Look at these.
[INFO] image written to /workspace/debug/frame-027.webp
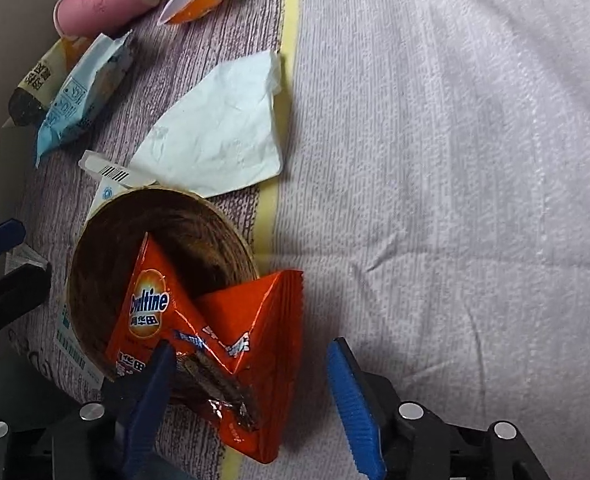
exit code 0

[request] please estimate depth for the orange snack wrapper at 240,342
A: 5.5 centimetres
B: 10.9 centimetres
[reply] B
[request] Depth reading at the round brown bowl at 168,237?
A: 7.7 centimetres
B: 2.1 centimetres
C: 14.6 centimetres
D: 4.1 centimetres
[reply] C
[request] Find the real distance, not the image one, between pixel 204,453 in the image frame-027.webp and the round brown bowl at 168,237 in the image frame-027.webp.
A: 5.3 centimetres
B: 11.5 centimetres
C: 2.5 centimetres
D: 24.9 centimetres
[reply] B
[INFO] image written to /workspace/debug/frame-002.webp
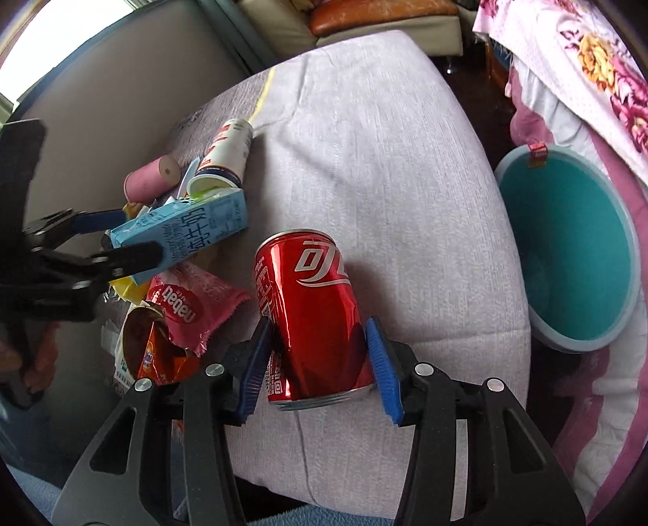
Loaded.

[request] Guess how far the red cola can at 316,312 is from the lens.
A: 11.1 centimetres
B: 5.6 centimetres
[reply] A
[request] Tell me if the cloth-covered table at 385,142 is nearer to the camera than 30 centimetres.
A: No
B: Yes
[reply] B
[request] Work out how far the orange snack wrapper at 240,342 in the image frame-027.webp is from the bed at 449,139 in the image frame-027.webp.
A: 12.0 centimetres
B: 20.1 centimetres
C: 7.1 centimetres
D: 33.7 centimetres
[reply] A
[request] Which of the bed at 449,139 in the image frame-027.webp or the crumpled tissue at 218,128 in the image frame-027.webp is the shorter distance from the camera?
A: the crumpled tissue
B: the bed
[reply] B
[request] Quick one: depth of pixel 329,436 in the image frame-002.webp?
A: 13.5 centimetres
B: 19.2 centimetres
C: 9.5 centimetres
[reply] A
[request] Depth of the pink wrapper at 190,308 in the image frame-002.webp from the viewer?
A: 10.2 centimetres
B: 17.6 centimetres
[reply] B
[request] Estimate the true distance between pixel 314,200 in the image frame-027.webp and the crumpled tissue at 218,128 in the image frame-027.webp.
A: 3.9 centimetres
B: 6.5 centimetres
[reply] B
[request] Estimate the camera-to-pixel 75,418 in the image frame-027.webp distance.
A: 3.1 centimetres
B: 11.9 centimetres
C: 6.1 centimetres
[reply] C
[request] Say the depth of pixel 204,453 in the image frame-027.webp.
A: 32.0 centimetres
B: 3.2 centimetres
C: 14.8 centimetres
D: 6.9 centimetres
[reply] C
